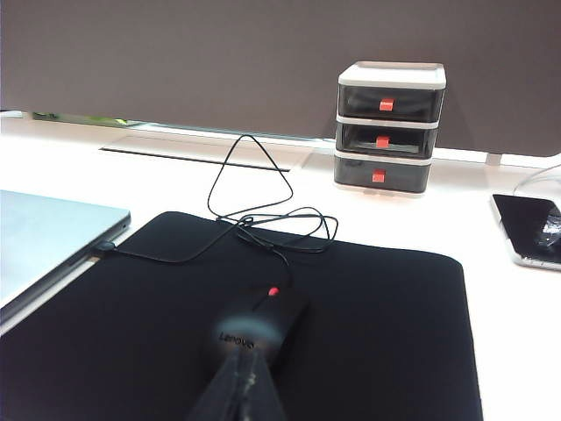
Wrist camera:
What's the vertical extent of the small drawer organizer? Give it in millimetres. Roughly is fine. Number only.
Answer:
153
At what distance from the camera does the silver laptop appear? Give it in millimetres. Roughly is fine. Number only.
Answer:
419
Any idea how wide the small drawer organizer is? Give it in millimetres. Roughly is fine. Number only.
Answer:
129
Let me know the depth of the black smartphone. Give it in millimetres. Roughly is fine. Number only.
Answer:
453
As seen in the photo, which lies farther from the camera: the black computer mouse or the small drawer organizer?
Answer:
small drawer organizer
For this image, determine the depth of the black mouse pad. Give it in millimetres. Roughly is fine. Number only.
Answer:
316
